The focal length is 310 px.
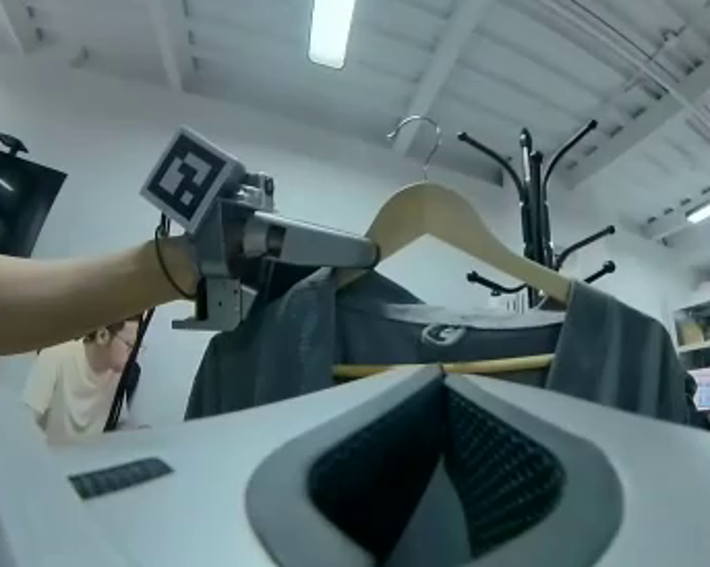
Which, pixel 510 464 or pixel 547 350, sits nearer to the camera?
pixel 510 464

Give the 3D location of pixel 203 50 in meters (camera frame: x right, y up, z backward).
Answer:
(-1.151, 1.516, -1.795)

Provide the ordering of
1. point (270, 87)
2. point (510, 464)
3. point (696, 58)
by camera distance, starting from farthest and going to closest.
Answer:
1. point (270, 87)
2. point (696, 58)
3. point (510, 464)

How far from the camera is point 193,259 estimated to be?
0.24 metres

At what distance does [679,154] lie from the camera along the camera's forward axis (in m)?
1.44

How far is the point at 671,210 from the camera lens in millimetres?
2076

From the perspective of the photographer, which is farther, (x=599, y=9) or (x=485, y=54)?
(x=485, y=54)

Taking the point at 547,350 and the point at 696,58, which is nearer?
the point at 547,350

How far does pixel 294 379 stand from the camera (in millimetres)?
233

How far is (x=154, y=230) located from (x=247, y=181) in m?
1.90

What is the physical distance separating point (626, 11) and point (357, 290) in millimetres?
1925

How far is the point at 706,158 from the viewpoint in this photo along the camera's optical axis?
1339mm

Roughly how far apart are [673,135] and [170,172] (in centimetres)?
280.2

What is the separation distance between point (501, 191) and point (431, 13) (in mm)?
1446

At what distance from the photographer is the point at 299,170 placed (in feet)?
6.54

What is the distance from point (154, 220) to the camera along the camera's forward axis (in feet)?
5.91

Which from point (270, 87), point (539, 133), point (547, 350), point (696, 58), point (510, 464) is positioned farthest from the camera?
point (270, 87)

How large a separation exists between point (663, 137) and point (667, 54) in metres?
0.76

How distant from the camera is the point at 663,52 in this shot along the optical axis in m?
0.86

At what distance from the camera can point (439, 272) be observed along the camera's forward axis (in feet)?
6.35

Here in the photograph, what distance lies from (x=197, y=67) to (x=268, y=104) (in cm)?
62.0

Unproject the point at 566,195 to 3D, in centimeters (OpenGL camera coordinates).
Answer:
(165.8, 66.4, -202.1)

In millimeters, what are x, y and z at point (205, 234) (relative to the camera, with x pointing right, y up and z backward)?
(-106, 31, -221)
